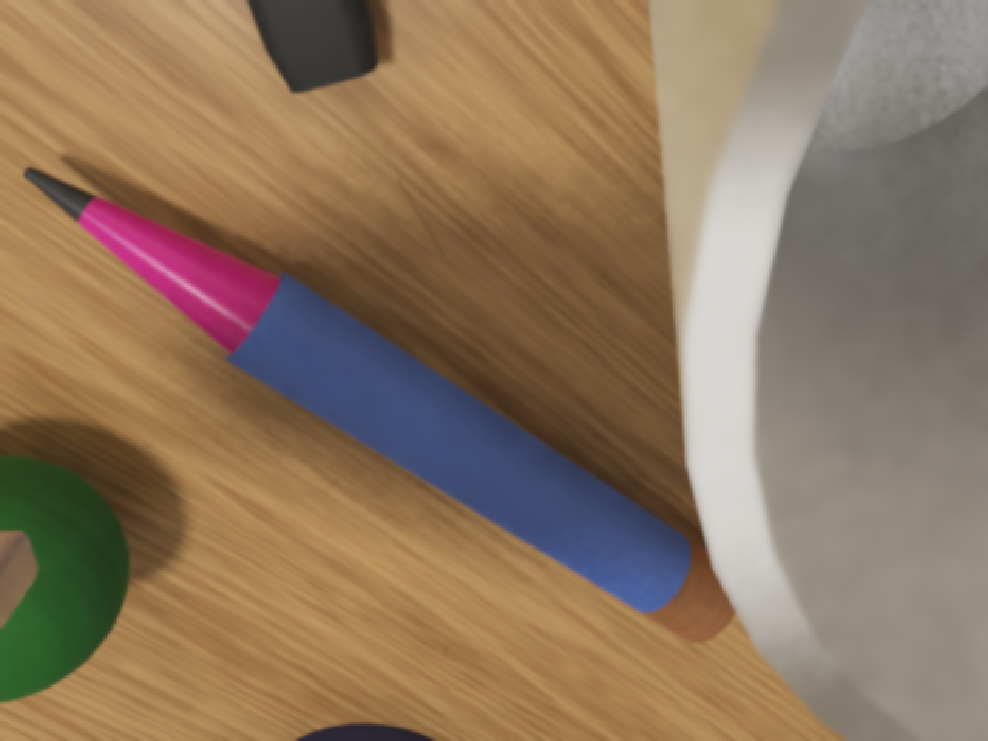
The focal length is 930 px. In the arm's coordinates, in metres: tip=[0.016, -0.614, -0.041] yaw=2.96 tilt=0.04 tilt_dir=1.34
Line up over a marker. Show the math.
Marker: pixel (414, 417)
Going straight down, the gripper lands at: (496, 316)
Offset right in the picture ≈ -0.013 m
Offset up in the picture ≈ -0.009 m
Picture right, in the arm's axes = (cos(yaw), sin(yaw)) = (cos(2.96), sin(2.96)) = (-0.984, 0.181)
Picture up, in the arm's axes = (-sin(yaw), cos(yaw)) = (-0.181, -0.984)
Move = offset right × picture right + offset up × picture up = -0.013 × (-0.984, 0.181) + (-0.009) × (-0.181, -0.984) = (0.014, 0.007) m
Target = tip + move = (0.016, -0.614) + (0.014, 0.007) = (0.030, -0.607) m
Distance to move = √(0.014² + 0.007²) = 0.016 m
Lined up already (within 0.02 m)? 0.016 < 0.02, so yes
